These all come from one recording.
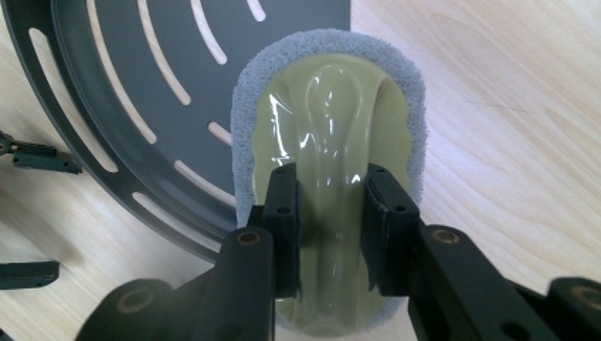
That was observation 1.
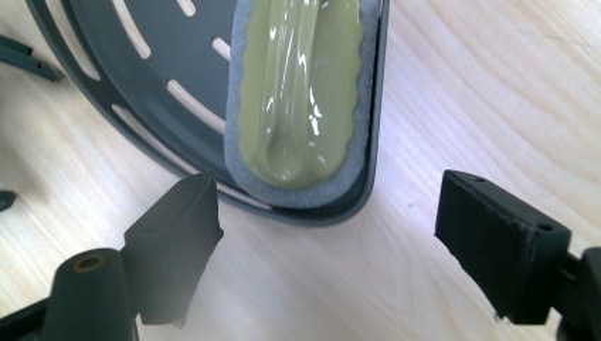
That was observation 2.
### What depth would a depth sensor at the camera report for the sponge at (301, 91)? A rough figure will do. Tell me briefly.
Somewhere near 14 centimetres.

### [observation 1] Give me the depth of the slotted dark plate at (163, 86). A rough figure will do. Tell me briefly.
23 centimetres.

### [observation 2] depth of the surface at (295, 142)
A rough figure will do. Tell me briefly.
The depth is 15 centimetres.

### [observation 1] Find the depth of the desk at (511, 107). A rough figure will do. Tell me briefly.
It's about 21 centimetres away.

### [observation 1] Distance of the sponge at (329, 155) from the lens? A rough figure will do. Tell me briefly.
9 centimetres from the camera.

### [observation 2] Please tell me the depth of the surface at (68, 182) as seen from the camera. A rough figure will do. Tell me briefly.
It's 21 centimetres away.

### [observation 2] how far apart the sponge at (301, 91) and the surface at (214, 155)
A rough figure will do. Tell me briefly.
9 centimetres or so.

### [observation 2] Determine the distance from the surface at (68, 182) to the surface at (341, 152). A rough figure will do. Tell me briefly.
Approximately 19 centimetres.

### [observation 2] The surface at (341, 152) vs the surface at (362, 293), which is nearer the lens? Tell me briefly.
The surface at (341, 152).

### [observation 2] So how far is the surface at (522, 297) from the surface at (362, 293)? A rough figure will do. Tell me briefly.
They're about 13 centimetres apart.

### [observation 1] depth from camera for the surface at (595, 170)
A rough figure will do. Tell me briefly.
Close to 21 centimetres.

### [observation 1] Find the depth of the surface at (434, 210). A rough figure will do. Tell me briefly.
The surface at (434, 210) sits about 22 centimetres away.

